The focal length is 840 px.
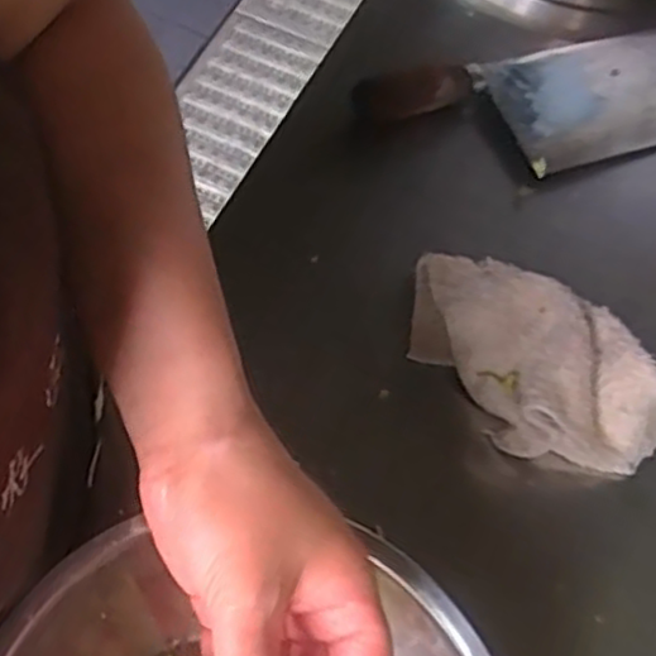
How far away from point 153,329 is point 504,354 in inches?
11.04

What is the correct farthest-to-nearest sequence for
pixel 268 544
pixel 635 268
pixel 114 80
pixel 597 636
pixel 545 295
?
pixel 635 268 → pixel 545 295 → pixel 597 636 → pixel 114 80 → pixel 268 544

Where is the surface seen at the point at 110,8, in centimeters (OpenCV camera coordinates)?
(-8.9, -13.1, 33.3)

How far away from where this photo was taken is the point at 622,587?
1.680 feet

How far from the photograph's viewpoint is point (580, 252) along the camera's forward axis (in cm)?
62.9

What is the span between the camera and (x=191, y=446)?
0.300m

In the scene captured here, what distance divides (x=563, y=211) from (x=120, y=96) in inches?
15.75

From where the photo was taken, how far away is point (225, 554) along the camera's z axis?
0.935 feet

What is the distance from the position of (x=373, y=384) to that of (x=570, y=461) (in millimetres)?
129

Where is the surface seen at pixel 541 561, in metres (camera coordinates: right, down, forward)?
(0.123, 0.136, 0.516)

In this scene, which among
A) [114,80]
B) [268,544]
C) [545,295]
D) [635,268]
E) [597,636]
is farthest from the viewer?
[635,268]

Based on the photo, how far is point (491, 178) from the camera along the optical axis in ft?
2.073

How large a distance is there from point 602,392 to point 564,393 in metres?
0.031

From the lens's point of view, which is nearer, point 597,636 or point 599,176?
point 597,636

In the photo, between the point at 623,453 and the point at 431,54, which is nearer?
the point at 623,453

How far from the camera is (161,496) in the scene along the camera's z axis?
311 millimetres

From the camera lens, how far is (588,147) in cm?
66.5

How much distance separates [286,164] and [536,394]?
249mm

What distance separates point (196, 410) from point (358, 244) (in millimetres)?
316

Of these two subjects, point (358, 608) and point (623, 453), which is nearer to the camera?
point (358, 608)

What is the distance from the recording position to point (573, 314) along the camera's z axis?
0.534 meters

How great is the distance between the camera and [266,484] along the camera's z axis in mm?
293

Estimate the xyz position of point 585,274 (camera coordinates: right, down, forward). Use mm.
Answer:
(179, -38, 614)
